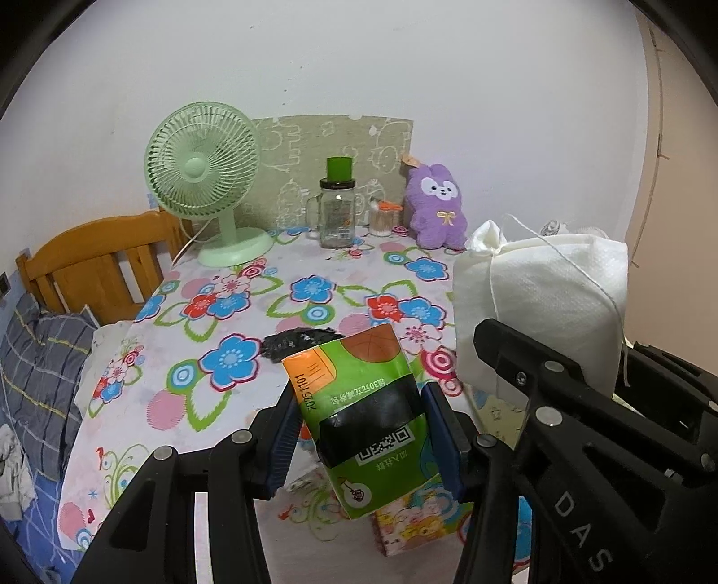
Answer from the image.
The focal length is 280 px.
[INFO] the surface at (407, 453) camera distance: 3.9 inches
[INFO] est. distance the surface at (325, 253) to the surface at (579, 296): 20.0 inches
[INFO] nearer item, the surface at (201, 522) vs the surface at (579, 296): the surface at (579, 296)
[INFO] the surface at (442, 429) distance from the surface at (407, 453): 0.9 inches
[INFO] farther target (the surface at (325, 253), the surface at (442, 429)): the surface at (325, 253)
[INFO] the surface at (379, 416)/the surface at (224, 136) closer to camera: the surface at (379, 416)
